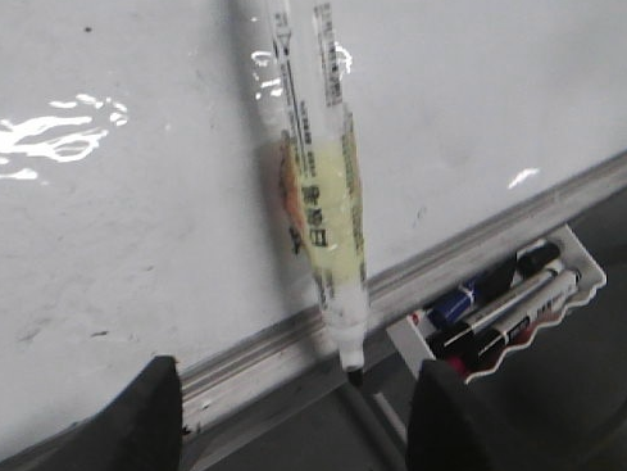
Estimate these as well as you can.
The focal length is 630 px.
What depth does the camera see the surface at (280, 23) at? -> 156 mm
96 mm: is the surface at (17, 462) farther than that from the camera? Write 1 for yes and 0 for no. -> 1
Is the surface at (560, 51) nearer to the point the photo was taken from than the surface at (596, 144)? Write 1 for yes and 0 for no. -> 1
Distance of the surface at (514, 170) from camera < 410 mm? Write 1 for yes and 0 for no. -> 1
